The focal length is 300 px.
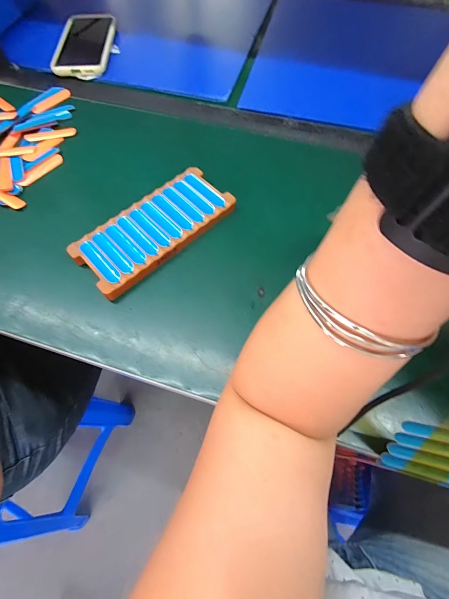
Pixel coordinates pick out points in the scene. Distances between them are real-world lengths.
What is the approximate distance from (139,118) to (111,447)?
912 millimetres

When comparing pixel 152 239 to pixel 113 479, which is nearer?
pixel 152 239

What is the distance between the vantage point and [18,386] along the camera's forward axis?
1.405ft

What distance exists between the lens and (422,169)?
0.280 ft

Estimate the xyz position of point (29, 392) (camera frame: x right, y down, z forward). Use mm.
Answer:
(-288, 137, 431)

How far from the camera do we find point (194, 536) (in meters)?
0.14

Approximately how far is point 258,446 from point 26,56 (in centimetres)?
66.4

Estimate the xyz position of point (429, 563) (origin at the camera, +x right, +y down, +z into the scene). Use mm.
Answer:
(273, 352, 412)

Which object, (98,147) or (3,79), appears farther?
(3,79)

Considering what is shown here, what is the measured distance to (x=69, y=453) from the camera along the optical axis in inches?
33.54

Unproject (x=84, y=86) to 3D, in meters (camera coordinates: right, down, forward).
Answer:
(-0.217, -0.328, 0.453)

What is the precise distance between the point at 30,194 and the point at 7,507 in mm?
777

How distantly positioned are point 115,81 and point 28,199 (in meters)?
0.26

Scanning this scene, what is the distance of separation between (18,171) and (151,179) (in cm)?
16.0

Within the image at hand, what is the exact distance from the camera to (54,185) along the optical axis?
367 mm

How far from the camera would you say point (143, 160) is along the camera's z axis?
1.324 ft

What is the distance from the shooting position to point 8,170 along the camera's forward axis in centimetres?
35.8

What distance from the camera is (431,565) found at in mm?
411

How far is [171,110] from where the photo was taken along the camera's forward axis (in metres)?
0.42

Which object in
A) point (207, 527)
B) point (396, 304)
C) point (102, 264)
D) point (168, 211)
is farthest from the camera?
point (168, 211)

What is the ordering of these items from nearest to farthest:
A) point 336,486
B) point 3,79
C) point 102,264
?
point 102,264, point 3,79, point 336,486

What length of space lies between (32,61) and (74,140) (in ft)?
0.70

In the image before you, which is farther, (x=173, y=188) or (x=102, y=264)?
(x=173, y=188)
